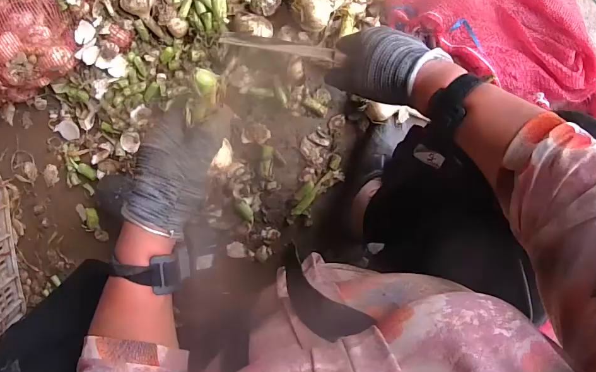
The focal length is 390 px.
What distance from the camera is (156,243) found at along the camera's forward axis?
32.0 cm

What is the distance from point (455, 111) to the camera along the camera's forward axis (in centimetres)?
31.9

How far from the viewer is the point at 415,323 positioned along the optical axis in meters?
0.233

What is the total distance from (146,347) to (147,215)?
0.115 metres

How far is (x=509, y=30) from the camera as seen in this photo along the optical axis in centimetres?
60.6

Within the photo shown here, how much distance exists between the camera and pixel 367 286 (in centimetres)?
32.6

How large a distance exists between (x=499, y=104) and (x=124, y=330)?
36.6 centimetres

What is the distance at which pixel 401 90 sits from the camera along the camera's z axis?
0.361m

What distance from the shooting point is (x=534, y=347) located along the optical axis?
7.19 inches

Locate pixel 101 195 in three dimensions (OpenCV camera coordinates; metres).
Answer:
(-0.346, 0.020, 0.625)

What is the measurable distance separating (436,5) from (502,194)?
0.396 meters

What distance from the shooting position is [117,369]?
0.267m

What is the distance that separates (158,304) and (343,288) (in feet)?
0.530

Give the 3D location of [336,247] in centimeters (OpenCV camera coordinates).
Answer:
(6.8, 10.7, 67.1)

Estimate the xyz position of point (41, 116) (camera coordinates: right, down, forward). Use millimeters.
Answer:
(-487, -130, 615)

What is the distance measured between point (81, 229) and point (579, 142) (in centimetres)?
77.2

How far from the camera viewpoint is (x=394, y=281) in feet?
1.075
